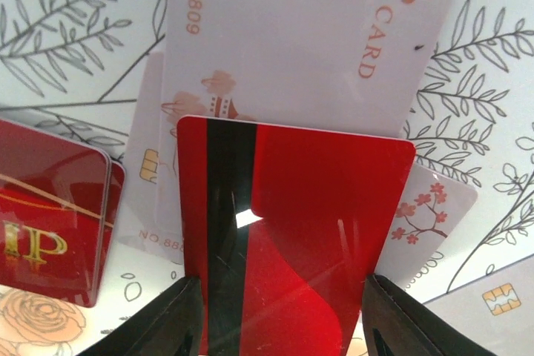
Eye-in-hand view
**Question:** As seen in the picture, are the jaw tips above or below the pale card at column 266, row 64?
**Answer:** below

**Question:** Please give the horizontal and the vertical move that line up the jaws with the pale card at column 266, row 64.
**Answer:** 5 mm left, 65 mm up

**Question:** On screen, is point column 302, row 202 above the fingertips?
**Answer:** yes

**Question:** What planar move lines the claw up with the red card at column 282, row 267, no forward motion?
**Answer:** 1 mm left, 11 mm up

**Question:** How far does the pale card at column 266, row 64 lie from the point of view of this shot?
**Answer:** 68 mm

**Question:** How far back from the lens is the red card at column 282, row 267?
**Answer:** 90 mm

